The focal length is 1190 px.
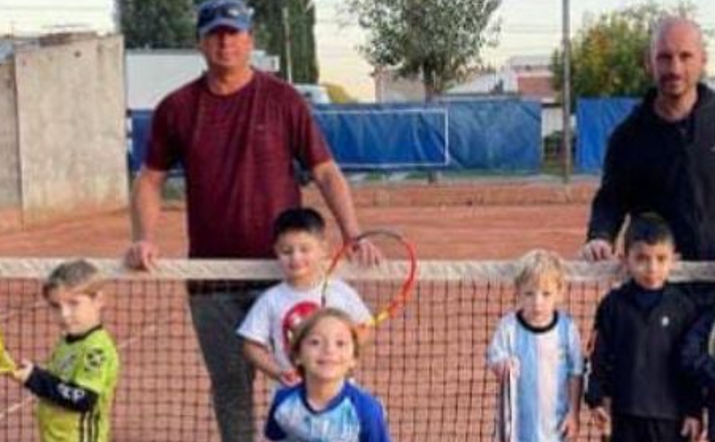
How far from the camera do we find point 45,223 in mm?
22568

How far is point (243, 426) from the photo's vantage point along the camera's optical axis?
5.15 meters

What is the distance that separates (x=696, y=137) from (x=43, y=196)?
63.5 feet

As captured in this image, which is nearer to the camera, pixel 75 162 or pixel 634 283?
pixel 634 283

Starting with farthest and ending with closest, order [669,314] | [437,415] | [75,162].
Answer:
[75,162] > [437,415] > [669,314]

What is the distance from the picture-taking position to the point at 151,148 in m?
5.04

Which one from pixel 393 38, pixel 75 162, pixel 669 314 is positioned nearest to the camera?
pixel 669 314

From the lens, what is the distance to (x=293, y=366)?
447 centimetres

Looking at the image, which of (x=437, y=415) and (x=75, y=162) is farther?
(x=75, y=162)

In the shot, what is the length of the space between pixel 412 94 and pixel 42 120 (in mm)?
31268

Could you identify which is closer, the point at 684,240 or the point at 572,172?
the point at 684,240

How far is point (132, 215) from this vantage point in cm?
525

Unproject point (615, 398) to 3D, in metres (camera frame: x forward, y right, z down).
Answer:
(4.55, 1.00, 0.69)

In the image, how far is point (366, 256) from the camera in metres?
4.75

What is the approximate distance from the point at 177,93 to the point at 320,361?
1.52 metres

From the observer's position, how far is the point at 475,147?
26.4m

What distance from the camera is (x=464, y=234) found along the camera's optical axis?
1895 cm

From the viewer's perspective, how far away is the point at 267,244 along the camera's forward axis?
500cm

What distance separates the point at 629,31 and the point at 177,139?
4451 centimetres

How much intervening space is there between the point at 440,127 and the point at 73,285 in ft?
72.7

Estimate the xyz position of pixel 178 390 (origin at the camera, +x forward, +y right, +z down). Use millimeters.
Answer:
(8246, -1213, 1154)

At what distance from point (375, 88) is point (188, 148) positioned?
154 ft

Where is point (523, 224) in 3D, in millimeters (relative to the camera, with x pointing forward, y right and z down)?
(20384, 2855, 67)
